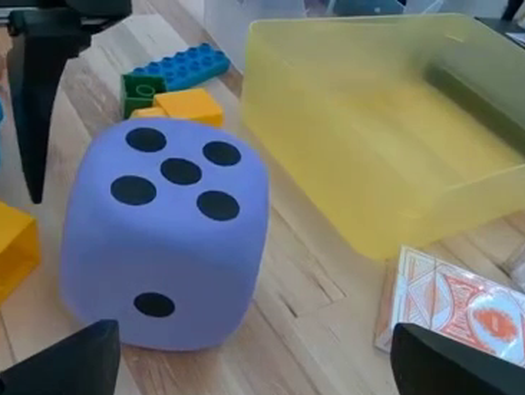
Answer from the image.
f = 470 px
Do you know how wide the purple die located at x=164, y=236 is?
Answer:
Something like 3.0 inches.
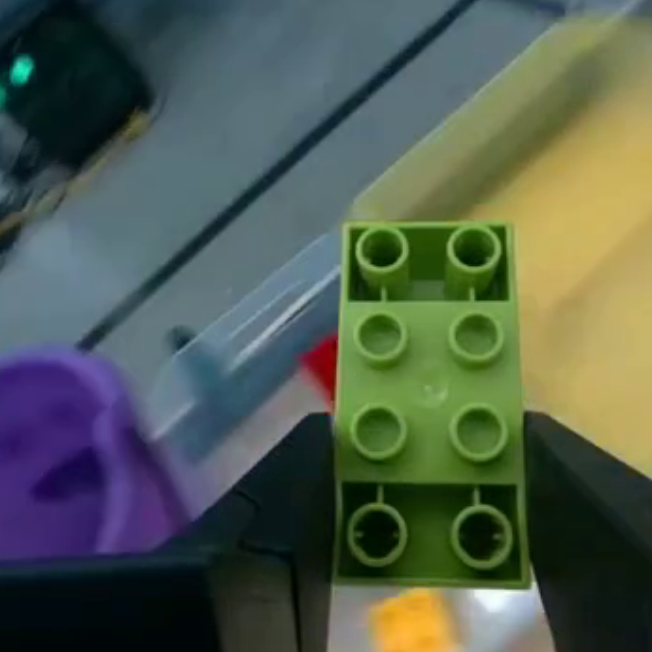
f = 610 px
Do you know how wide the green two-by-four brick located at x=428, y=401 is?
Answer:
Something like 1.2 inches.
